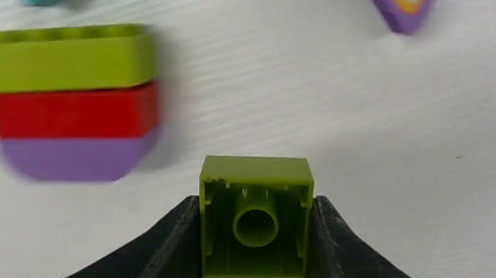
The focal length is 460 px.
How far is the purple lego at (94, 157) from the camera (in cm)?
19.6
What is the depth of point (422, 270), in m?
0.23
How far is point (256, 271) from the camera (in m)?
0.14
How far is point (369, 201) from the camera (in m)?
0.22
